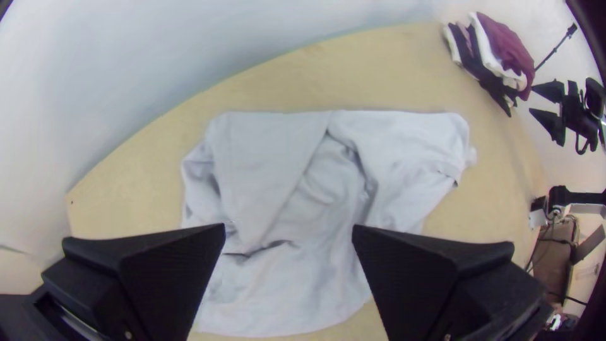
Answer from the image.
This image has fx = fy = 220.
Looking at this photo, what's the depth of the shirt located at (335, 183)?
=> About 22.7 cm
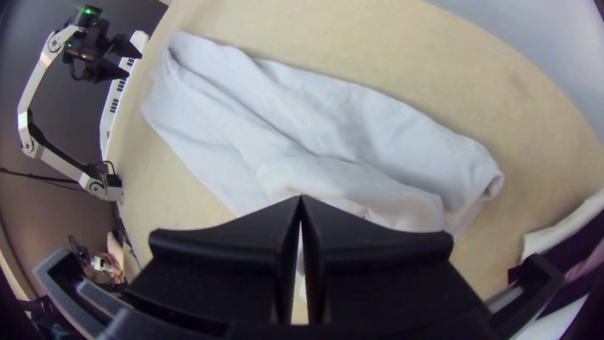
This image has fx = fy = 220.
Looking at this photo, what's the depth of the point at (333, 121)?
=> About 19.0 cm
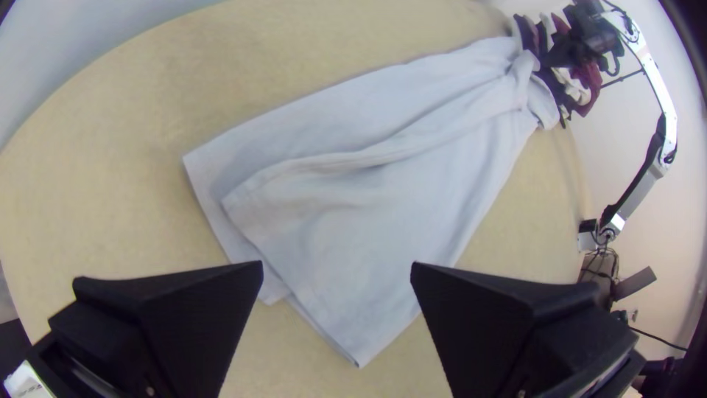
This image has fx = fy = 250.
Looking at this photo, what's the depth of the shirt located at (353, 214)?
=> About 21.1 cm
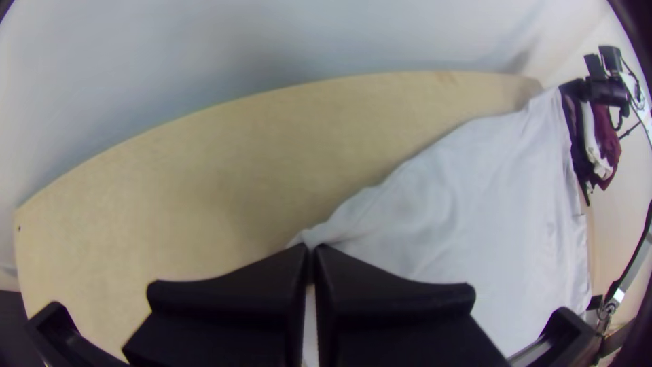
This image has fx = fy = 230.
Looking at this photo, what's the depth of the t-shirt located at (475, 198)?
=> About 17.6 cm
